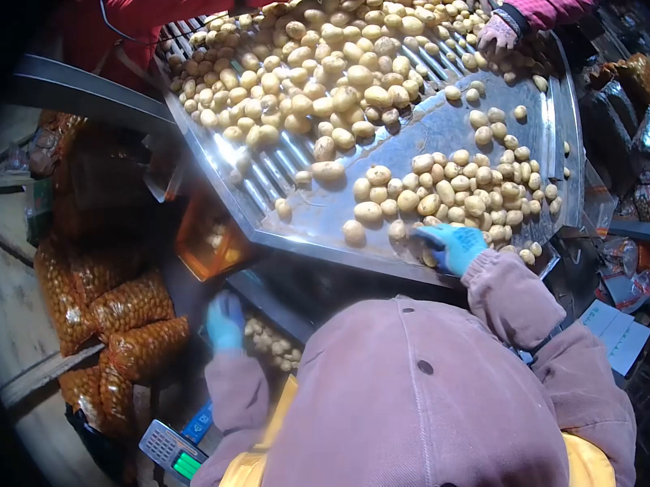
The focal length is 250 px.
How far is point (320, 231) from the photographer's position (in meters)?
0.500

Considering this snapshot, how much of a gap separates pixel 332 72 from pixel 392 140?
188mm

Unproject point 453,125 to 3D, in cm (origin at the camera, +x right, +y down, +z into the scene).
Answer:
(25.9, -24.8, 42.6)

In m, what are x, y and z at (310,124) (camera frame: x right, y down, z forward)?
(-0.033, -0.244, 0.470)

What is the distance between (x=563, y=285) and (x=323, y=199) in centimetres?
144.0

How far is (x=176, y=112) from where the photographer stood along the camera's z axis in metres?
0.455

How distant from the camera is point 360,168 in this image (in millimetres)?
472

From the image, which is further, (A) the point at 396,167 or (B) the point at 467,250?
(A) the point at 396,167

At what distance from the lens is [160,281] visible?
1401 millimetres

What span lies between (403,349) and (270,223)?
381 mm

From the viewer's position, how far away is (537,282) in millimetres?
259

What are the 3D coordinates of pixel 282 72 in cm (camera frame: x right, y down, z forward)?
(-10.2, -37.3, 44.7)

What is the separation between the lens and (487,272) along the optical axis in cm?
29.8

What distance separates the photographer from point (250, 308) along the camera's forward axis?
0.787m

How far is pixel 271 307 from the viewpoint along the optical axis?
0.660 meters

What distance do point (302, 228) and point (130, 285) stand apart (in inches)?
52.12

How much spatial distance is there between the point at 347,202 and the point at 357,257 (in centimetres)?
11.1

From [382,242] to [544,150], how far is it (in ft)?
1.548

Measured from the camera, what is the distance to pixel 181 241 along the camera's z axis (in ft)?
2.459
